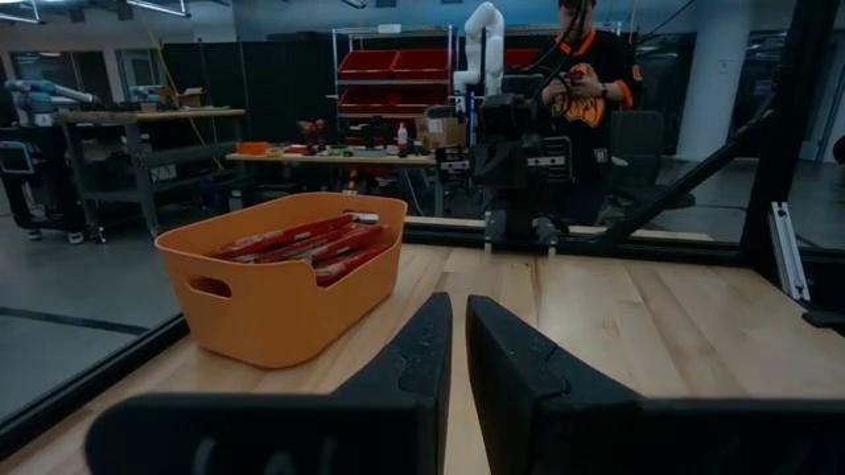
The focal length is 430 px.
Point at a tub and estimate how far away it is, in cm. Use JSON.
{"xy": [281, 284], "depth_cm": 38.5}
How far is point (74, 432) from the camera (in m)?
0.334
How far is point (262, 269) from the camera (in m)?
0.373
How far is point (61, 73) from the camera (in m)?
4.310
